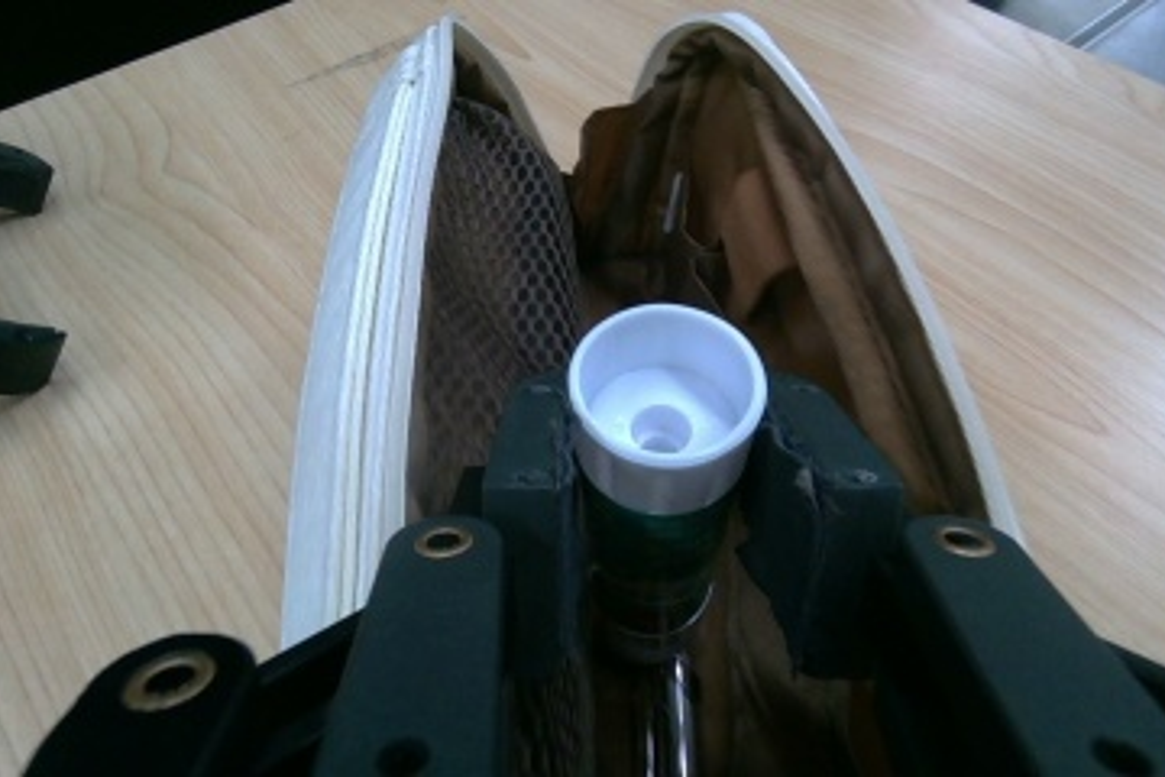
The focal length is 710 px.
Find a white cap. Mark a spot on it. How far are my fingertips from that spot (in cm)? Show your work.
Where the fingertips would meet: pixel (659, 429), depth ≈ 11.2 cm
White cap: pixel (668, 396), depth ≈ 9.5 cm
Ahead = object depth - fingertip depth = 9.5 - 11.2 = -1.7 cm
Right of the fingertips ≈ 0.0 cm
Down from the fingertips ≈ -0.5 cm
Total distance = √(ahead² + right² + down²) = √((-1.7)² + 0.0² + (-0.5)²) = 1.8 cm
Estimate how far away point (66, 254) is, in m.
0.263
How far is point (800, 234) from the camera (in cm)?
11.9
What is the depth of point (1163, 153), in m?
0.278
